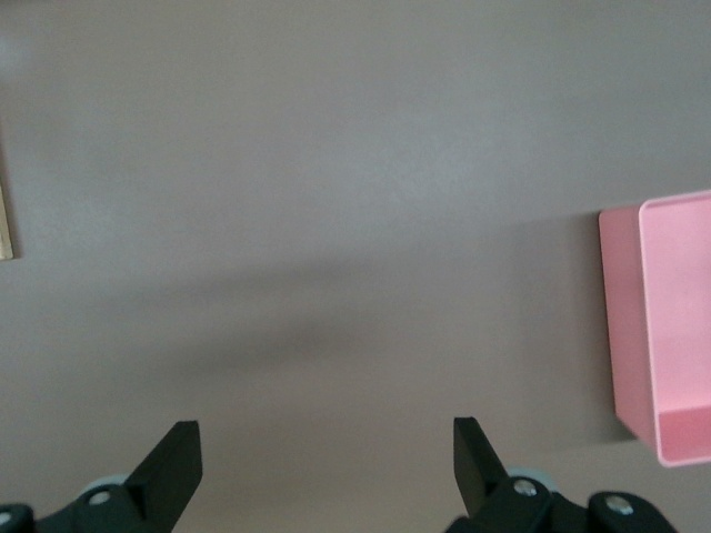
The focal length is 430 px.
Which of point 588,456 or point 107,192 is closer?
point 107,192

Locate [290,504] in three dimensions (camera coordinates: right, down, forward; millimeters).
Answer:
(-99, 347, 627)

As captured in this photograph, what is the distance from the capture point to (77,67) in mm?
555

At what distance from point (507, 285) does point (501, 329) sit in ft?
0.200

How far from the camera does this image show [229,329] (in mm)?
596

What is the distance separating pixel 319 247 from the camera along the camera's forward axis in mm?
582

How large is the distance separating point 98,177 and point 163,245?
0.125 m

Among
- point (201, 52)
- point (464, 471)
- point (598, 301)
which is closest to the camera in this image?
point (464, 471)

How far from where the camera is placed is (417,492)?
24.48 inches

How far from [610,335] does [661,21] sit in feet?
1.353

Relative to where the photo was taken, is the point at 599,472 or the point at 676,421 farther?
the point at 599,472

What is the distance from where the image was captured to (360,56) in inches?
21.70

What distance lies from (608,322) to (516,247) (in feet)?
0.551

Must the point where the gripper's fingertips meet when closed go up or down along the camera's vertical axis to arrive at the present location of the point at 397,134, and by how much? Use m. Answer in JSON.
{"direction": "up", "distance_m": 0.235}

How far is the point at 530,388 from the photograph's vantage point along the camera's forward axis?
0.604m

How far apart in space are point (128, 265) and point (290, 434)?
32.7cm

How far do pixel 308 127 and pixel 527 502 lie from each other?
20.97 inches

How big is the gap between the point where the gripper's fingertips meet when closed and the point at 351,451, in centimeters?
49.5

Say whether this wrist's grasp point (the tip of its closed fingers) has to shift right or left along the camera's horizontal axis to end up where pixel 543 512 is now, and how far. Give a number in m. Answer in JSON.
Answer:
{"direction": "right", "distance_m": 0.053}

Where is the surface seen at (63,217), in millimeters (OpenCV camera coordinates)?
(-400, -70, 579)

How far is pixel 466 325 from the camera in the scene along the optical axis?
1.948ft

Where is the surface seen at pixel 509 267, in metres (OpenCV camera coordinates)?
(0.205, -0.002, 0.584)

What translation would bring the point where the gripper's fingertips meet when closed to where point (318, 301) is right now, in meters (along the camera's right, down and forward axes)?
(-0.044, -0.014, 0.427)

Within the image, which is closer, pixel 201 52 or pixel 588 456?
pixel 201 52

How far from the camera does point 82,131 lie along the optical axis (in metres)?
0.565

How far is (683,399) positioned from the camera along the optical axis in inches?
23.57

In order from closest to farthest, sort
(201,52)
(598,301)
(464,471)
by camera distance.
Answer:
(464,471) < (201,52) < (598,301)
